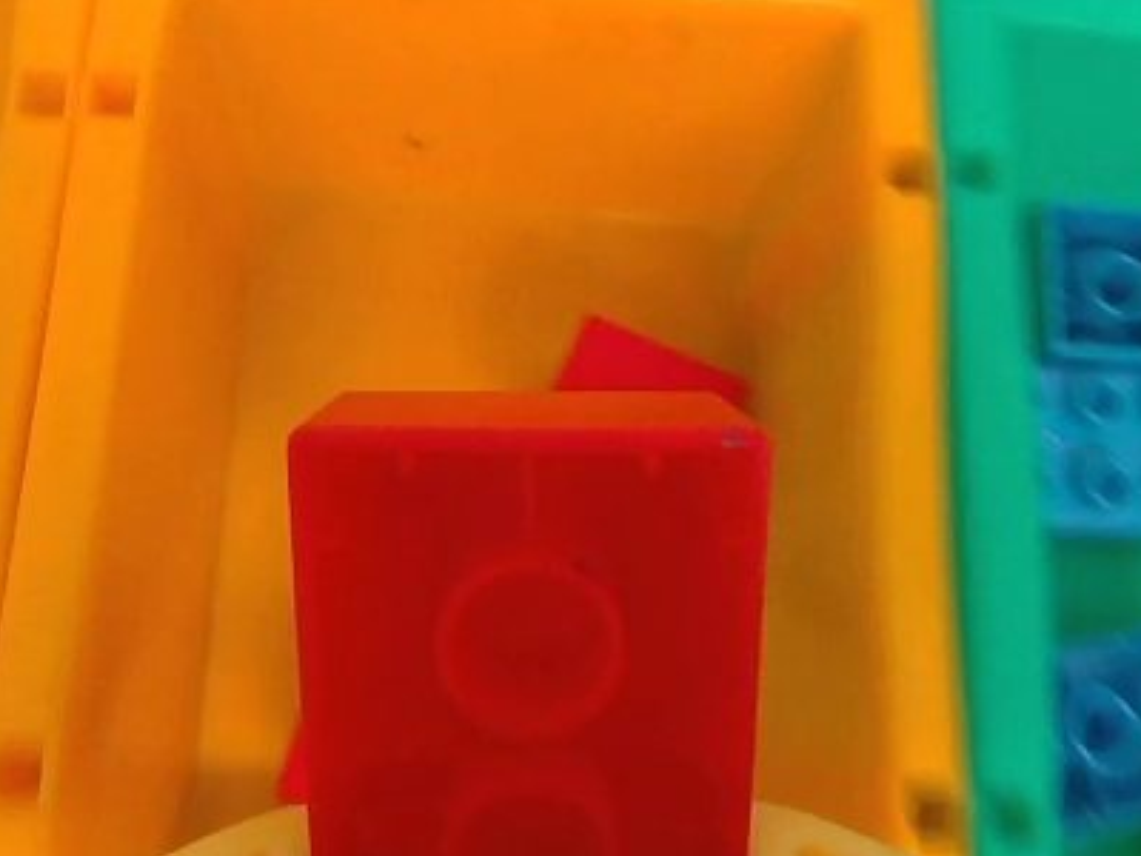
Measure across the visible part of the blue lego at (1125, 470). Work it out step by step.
True span ≈ 3.2 cm
Endpoints: (1125, 372), (1125, 537)
Span in pixels = 537 - 372 = 165 px
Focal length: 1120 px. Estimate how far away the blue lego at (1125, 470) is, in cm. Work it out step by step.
Depth = focal length × true span / span in pixels = 1120 × 3.2 / 165 = 21.7 cm
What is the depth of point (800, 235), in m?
0.185
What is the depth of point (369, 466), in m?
0.066
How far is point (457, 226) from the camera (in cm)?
22.7
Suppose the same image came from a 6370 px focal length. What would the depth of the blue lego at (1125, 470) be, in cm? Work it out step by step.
Depth = focal length × true span / span in pixels = 6370 × 3.2 / 165 = 123.5 cm
